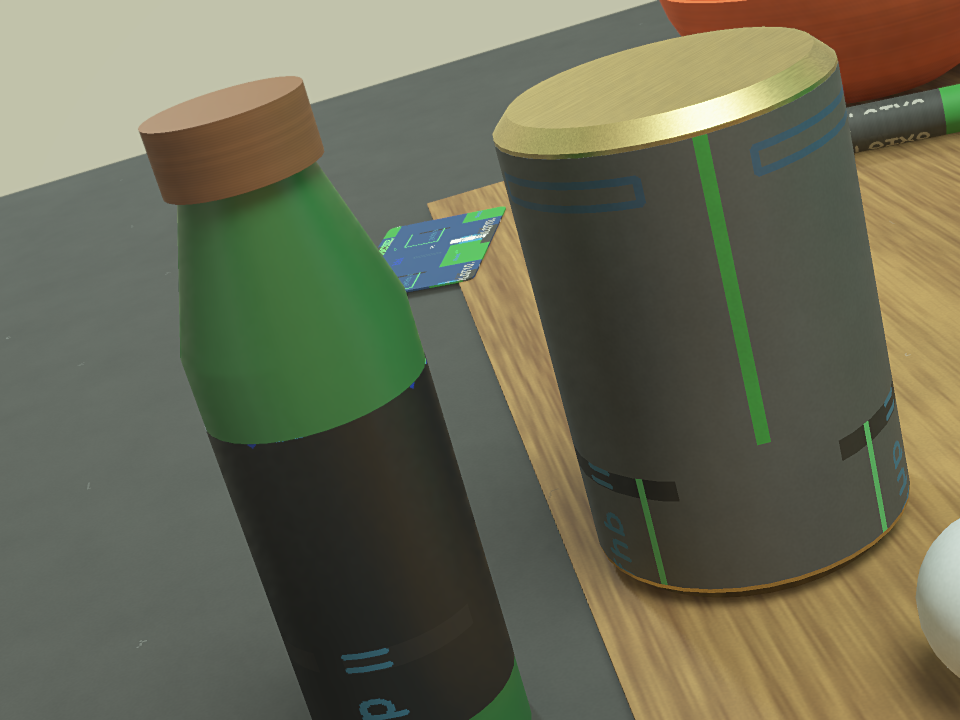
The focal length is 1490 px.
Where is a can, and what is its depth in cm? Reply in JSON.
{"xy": [711, 307], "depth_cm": 29.6}
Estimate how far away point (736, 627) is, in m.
0.317
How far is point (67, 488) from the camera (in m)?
0.489
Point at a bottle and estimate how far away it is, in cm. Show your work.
Position in the image: (326, 420)
Edge pixels: (214, 453), (434, 386)
Apparent size = √((434 - 214)² + (453 - 386)²) = 230 px
Real size ≈ 4.2 cm
Depth = focal length · real size / apparent size = 1490 · 4.2 / 230 = 27.2 cm
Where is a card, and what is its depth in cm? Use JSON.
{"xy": [440, 248], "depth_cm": 61.3}
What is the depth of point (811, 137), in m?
0.293
